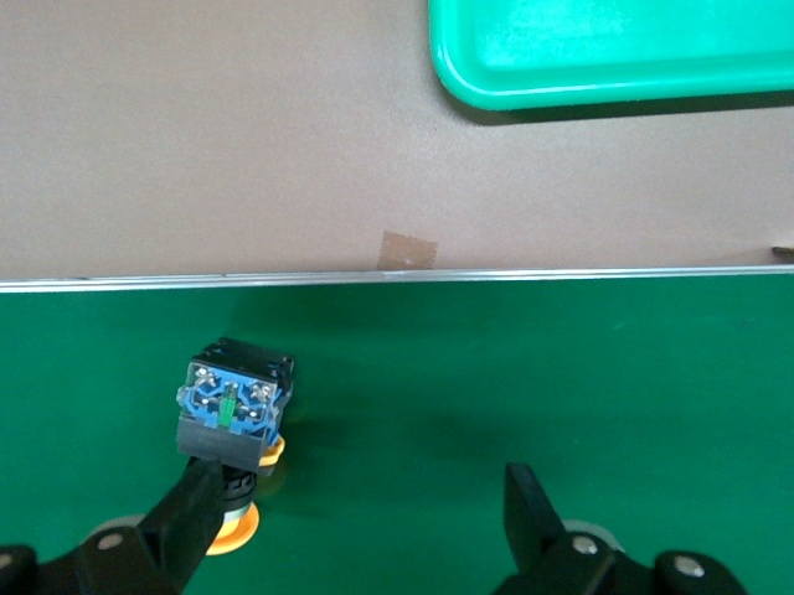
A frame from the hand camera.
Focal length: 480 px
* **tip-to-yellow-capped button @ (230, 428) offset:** Left by 5.0 cm; up by 1.3 cm; forward by 0.9 cm
